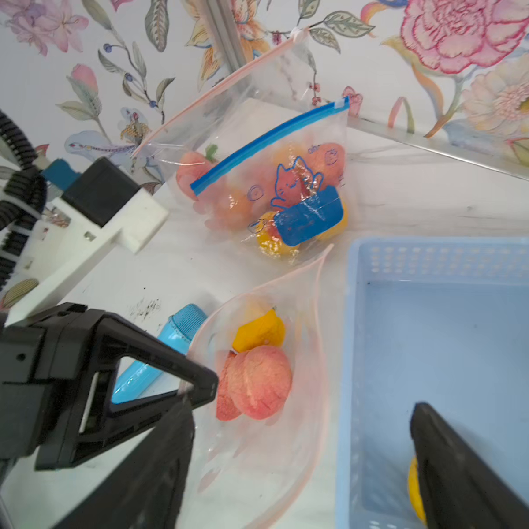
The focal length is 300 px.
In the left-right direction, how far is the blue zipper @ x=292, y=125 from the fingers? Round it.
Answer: 1 cm to the left
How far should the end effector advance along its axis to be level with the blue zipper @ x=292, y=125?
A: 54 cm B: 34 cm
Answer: B
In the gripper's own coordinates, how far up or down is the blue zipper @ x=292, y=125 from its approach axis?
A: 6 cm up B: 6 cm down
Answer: A
